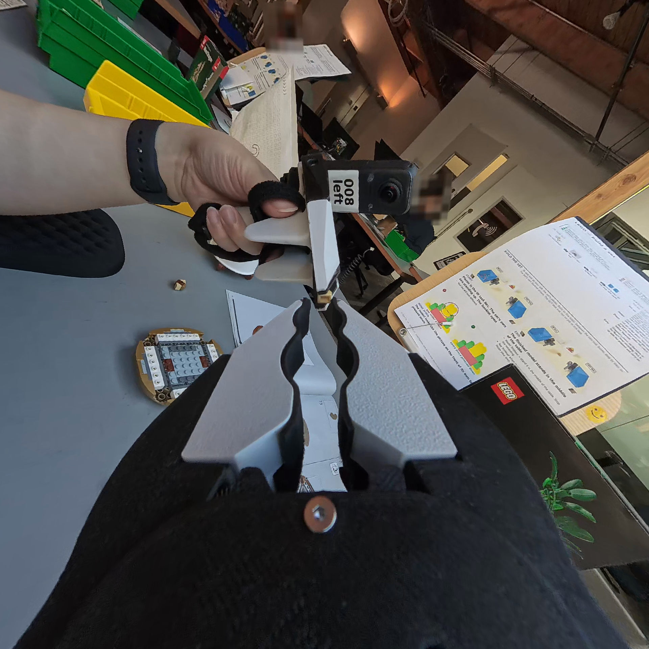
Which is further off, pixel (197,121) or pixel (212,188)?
Pixel (197,121).
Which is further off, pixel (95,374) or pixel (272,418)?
Pixel (95,374).
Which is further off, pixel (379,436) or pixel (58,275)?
Pixel (58,275).
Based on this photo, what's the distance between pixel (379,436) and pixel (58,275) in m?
Around 0.382 m.
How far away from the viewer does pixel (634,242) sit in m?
Around 2.993 m.
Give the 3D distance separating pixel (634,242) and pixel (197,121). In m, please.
Around 4.431 m.
